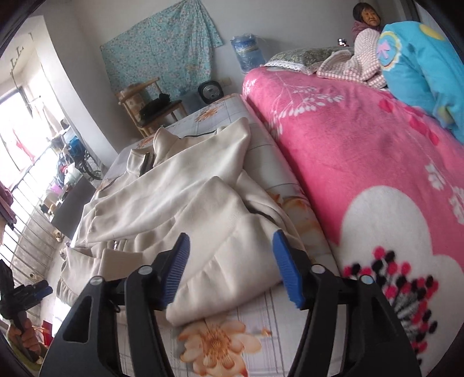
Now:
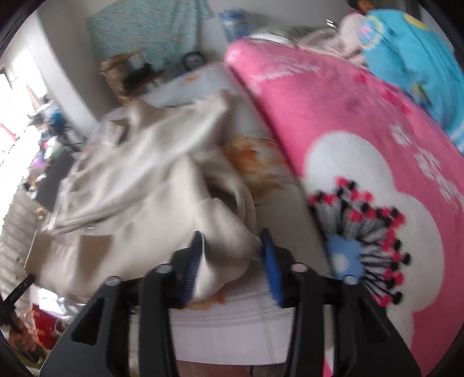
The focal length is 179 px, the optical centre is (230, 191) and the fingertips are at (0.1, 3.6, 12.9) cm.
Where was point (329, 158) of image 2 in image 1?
[366, 223]
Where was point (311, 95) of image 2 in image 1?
[340, 137]
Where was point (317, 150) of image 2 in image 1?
[354, 213]
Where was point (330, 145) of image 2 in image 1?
[367, 206]
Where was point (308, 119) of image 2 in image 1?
[341, 171]
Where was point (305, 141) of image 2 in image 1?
[340, 201]
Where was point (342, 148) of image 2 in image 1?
[380, 209]
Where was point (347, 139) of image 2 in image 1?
[385, 196]
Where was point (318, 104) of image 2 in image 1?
[349, 149]
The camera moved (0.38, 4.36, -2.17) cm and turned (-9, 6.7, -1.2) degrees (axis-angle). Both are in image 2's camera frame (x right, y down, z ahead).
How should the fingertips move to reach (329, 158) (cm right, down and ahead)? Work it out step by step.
Match in image 1: (366, 223)
Lens distortion: too large to triangulate
Depth by eye ≈ 15.9 cm
Right of the camera ≈ 10.0 cm
Down from the camera ≈ -3.4 cm
Offset = (right, down, depth) - fingertips = (10.0, -3.4, 15.9) - (0.1, 3.6, 12.9) = (9.9, -7.0, 3.0) cm
Is that point where the fingertips would close? no
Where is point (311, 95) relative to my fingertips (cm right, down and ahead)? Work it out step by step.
Match in image 1: (340, 137)
Lens distortion: too large to triangulate
Depth by eye ≈ 22.1 cm
Right of the camera ≈ 12.3 cm
Down from the camera ≈ -14.5 cm
Offset = (right, down, depth) - fingertips = (12.3, -14.5, 22.1) - (0.1, 3.6, 12.9) = (12.2, -18.1, 9.2) cm
Is that point where the fingertips would close? no
